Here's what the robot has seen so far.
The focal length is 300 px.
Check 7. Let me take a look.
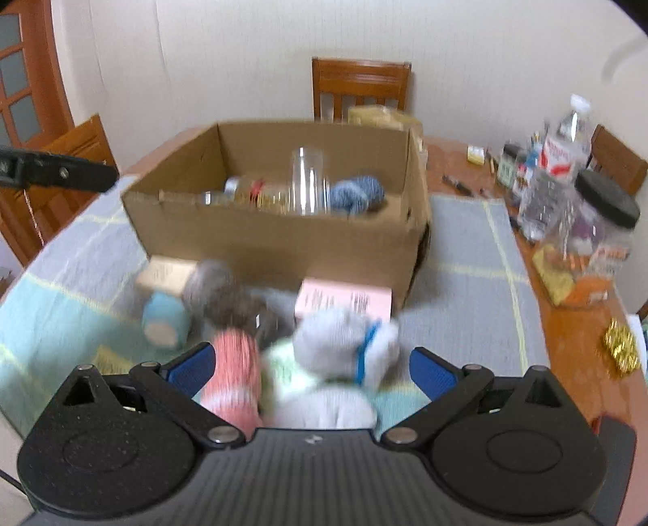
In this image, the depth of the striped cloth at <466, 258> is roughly 33.1 cm.
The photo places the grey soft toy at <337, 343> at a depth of 17.9 cm.
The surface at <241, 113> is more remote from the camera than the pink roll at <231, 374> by 105.5 cm.
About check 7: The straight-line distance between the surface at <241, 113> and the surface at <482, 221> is 124.8 cm.
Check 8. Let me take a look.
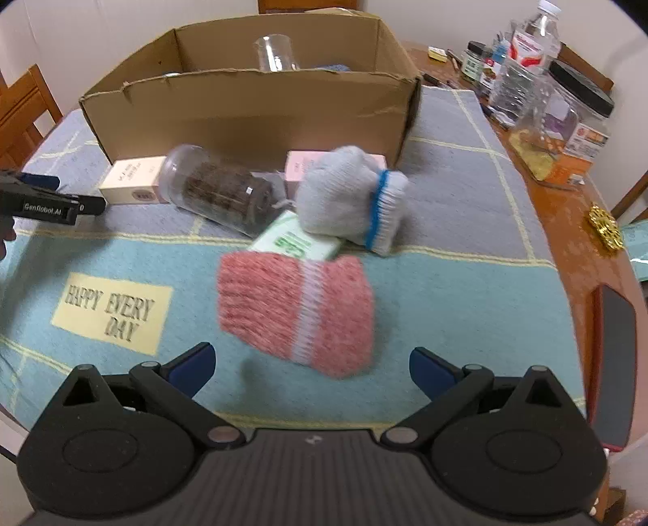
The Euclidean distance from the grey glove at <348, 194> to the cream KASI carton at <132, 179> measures 20.2 cm.
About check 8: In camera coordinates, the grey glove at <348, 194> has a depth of 16.2 cm.
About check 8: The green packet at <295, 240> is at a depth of 20.2 cm.
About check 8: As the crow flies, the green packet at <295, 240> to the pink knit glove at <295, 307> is 7.1 cm.
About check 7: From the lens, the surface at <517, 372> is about 22.4 cm away.
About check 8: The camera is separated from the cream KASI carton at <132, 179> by 22.9 cm.
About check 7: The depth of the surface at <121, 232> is 39.2 cm.
